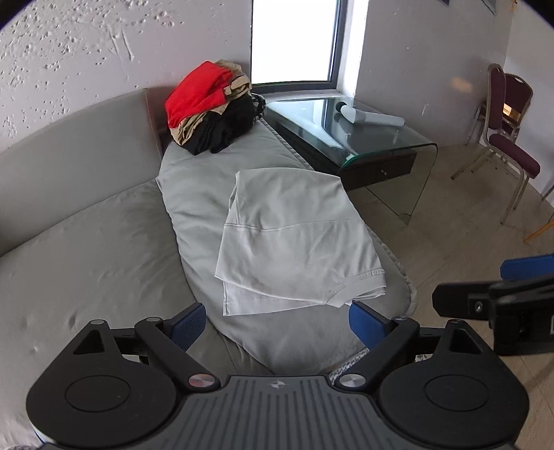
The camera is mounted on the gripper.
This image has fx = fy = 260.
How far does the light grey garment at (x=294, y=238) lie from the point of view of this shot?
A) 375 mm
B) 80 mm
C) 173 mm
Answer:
A
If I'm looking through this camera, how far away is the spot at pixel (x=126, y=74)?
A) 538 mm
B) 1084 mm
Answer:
A
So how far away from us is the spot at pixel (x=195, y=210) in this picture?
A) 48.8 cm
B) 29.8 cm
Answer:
A
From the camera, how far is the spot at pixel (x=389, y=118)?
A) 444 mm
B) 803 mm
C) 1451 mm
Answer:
B
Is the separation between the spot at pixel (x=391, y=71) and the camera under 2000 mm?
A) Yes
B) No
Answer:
A
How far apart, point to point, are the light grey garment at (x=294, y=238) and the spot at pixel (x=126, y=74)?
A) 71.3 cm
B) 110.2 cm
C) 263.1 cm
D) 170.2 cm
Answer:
A
